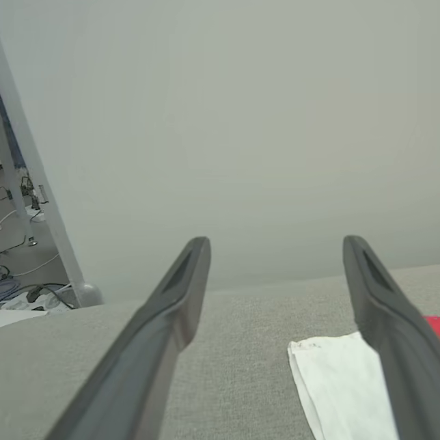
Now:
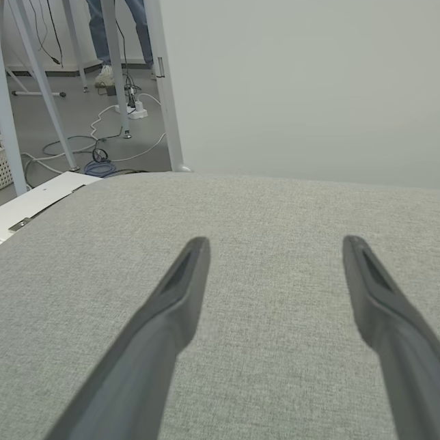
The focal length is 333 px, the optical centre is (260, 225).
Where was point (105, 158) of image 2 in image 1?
[7, 275]
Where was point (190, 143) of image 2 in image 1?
[88, 261]
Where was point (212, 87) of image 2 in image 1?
[100, 206]
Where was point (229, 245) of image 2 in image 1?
hidden
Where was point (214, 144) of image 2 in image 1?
[113, 258]
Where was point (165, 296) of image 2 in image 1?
on the gripper
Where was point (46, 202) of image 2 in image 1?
out of view
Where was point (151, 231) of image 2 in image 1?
[23, 416]
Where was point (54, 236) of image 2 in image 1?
out of view
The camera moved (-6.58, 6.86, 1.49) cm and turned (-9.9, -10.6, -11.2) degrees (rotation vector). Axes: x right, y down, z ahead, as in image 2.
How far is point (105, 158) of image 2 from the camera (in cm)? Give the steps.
Match in image 1: (7, 275)
Lens distortion: too large to triangulate
Depth: about 134.5 cm
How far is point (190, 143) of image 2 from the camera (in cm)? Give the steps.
Match in image 1: (88, 261)
Lens distortion: small
With the camera's turn undone = (88, 261) rotated by (9.9, 10.6, 11.2) degrees = (161, 177)
Parallax in y = 177 - 143 = 34 px
Pixels from centre = 177 - 225 = -48 px
Depth = (focal length * move down - pixels from centre * move ahead) / parallax = (333 * 6.86 - (-48) * 1.49) / 34 = (2284.38 - (-71.52)) / 34 = 2355.9 / 34 = 69.3 cm
